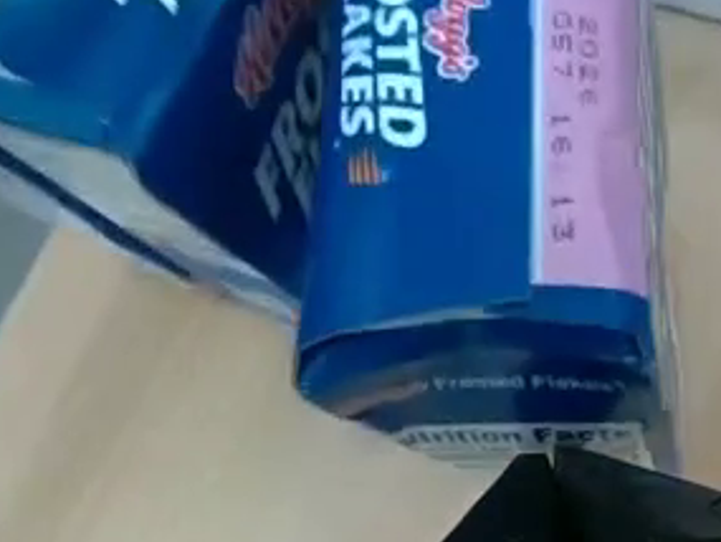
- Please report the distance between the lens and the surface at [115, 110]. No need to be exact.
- Approx. 10 cm.
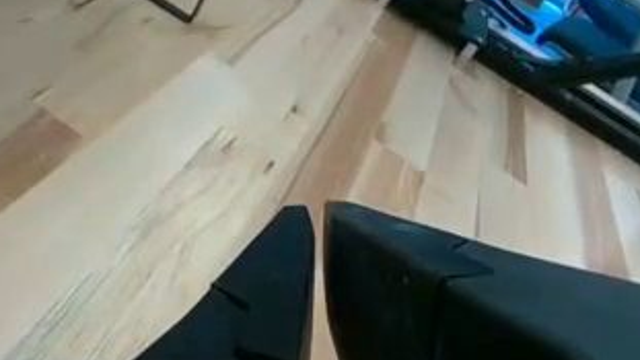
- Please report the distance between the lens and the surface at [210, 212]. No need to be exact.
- Approx. 34 cm.
